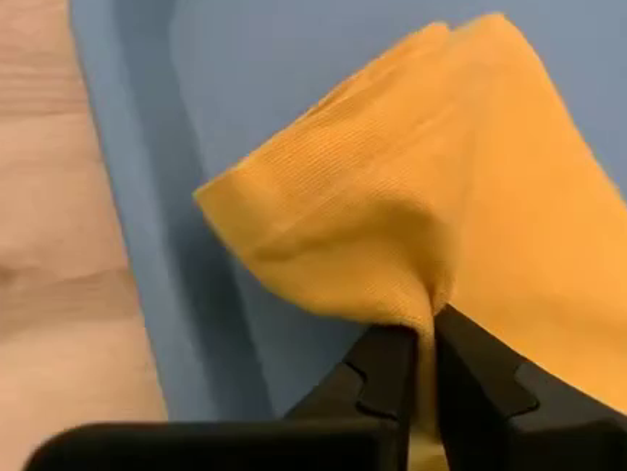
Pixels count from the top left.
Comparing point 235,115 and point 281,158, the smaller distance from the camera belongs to point 281,158.
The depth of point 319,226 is 9.6cm.
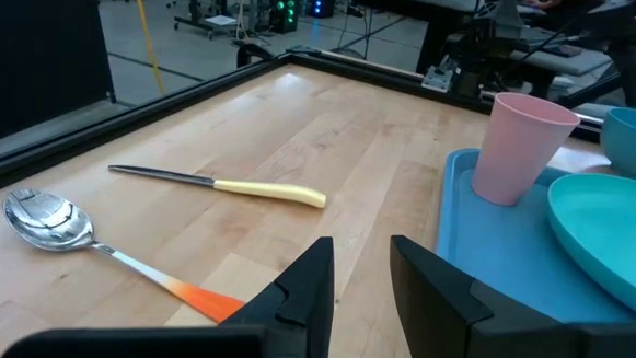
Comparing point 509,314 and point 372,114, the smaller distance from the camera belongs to point 509,314.
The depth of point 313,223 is 33.0cm.
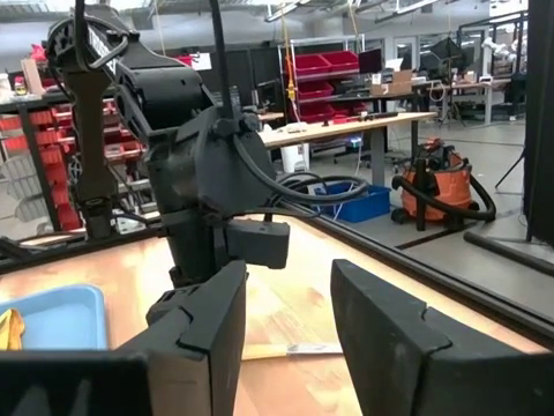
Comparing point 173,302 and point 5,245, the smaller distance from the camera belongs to point 173,302.
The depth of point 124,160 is 208.1cm.
